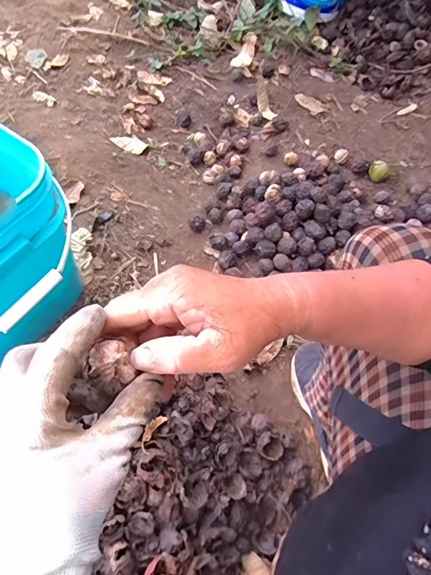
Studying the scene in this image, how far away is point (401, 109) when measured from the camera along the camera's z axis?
4.267 feet

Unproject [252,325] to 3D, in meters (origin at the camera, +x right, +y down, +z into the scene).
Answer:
(0.023, 0.024, 0.249)

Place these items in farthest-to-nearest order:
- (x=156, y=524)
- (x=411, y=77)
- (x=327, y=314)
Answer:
(x=411, y=77) → (x=156, y=524) → (x=327, y=314)

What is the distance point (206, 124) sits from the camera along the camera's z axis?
1.151m

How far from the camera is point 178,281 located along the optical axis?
0.248m

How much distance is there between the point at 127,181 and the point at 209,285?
0.848 meters

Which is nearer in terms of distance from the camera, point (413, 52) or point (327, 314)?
point (327, 314)

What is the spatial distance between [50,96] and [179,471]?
111.6 centimetres

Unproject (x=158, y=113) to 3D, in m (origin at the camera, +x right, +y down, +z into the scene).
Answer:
(-0.171, -0.519, 1.181)

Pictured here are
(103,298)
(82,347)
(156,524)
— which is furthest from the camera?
(103,298)

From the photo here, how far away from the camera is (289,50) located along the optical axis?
4.602 feet

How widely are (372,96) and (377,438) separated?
1.258 m

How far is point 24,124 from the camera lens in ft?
3.666

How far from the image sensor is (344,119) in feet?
4.009

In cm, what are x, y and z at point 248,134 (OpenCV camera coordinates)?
(9.6, -44.4, 114.9)

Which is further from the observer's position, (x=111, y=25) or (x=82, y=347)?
(x=111, y=25)

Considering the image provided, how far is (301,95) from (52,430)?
1.298 m

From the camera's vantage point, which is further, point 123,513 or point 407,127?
point 407,127

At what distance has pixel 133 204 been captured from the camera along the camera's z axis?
38.65 inches

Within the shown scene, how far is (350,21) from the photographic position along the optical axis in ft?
5.030

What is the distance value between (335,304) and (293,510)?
1.666 feet

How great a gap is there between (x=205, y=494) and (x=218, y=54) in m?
1.357

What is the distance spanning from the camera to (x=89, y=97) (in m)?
1.194
